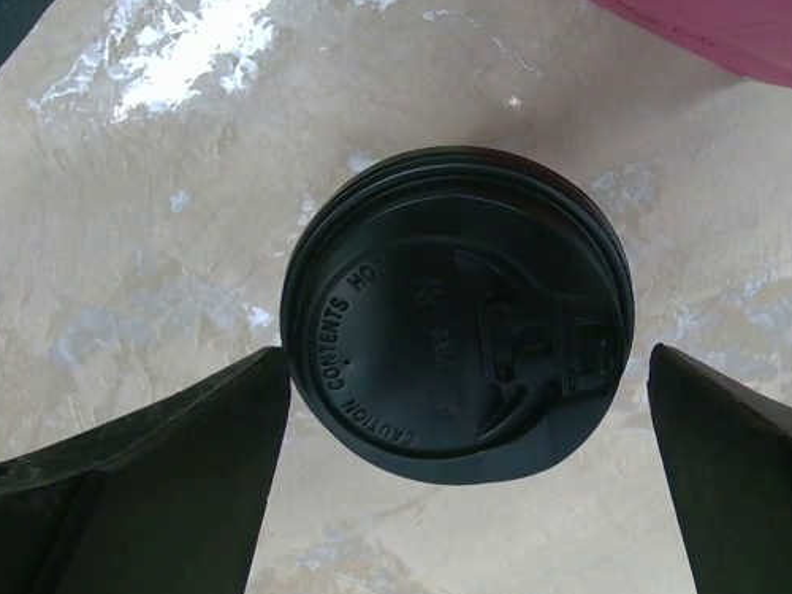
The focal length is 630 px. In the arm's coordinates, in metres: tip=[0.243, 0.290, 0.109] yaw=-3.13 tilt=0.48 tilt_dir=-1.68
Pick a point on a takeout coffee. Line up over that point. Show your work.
Takeout coffee: at (431, 293)
Spot straight below the gripper: (467, 360)
Offset right in the image ≈ -0.008 m
Offset up in the image ≈ 0.017 m
Image right, in the arm's axes = (cos(yaw), sin(yaw)) = (cos(-3.13), sin(-3.13)) = (-1.000, -0.012)
Image up, in the arm's axes = (-sin(yaw), cos(yaw)) = (0.012, -1.000)
Move = offset right * image right + offset up * image up = -0.008 * (-1.000, -0.012) + 0.017 * (0.012, -1.000) = (0.008, -0.017) m
Target = tip + move = (0.243, 0.290) + (0.008, -0.017) = (0.251, 0.273) m
Distance to move = sqrt(0.008^2 + (-0.017)^2) = 0.019 m
Lined up to begin with (within 0.02 m)? 0.019 < 0.02, so yes
